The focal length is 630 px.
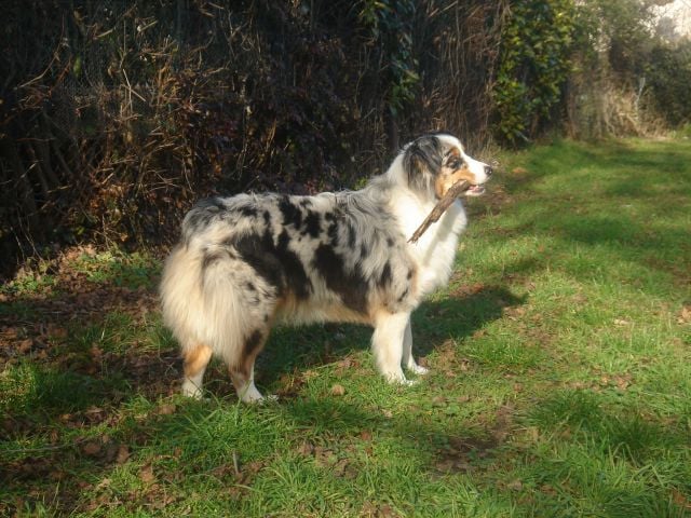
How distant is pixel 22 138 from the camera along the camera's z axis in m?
5.24

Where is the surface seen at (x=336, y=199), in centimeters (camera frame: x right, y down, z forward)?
(-6, -40, 423)

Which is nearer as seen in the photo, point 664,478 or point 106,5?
point 664,478

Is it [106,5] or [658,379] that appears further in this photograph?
[106,5]

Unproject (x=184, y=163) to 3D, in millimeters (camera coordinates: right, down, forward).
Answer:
(-1575, -933, 6137)

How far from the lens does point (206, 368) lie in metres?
4.18

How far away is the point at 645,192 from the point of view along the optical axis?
9641 millimetres

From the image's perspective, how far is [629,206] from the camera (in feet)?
28.7

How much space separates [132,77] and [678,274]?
556cm

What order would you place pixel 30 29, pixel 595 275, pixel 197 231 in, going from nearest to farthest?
pixel 197 231
pixel 30 29
pixel 595 275

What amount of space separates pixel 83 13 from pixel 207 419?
3886 mm

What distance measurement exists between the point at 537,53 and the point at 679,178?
373 centimetres

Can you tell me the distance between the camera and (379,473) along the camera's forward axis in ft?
10.5

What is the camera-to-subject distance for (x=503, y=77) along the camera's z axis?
11852 millimetres

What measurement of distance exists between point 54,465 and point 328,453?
1.40 m

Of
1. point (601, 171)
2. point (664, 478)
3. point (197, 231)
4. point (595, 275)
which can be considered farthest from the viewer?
point (601, 171)

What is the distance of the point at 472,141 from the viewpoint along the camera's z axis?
1163cm

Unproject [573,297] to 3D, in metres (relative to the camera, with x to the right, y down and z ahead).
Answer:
(2.06, 0.35, 5.66)

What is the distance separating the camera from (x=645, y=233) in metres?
7.45

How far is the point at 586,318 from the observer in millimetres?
5121

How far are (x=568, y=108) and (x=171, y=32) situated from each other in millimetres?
10709

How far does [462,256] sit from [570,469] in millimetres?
3930
